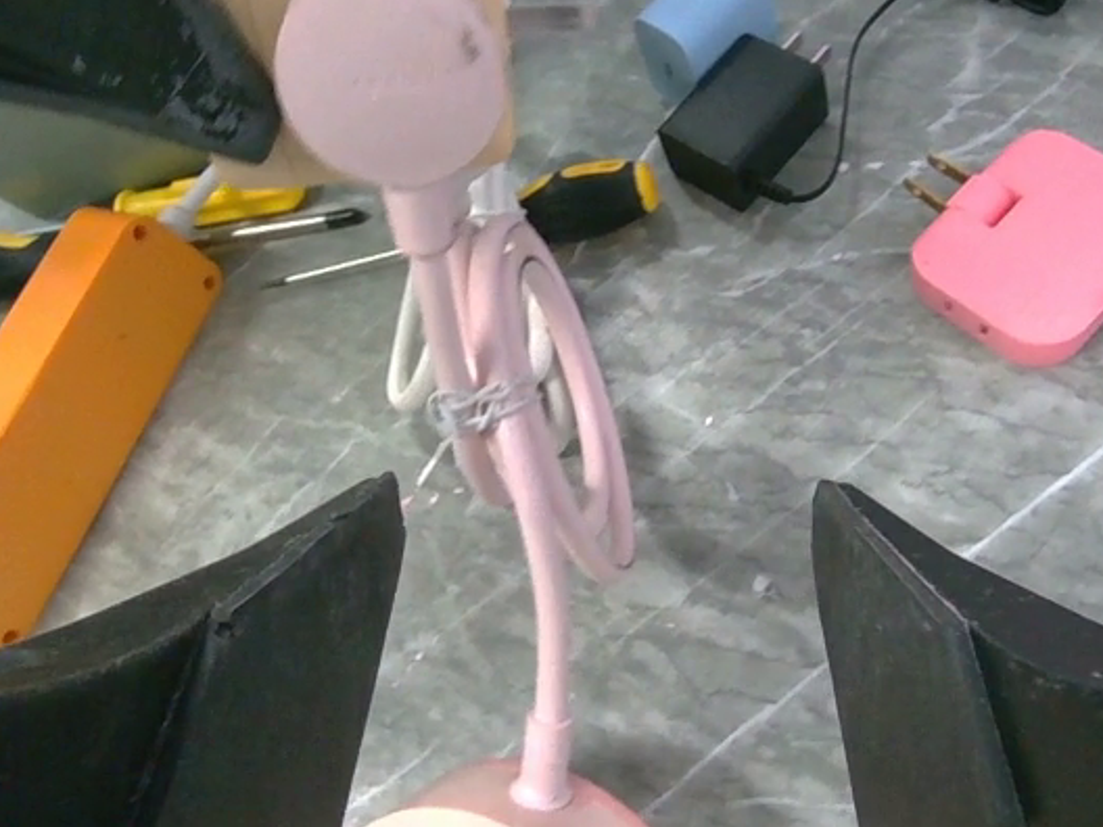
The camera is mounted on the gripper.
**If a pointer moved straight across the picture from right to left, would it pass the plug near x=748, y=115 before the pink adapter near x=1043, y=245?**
No.

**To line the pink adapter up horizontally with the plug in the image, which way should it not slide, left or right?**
Right.

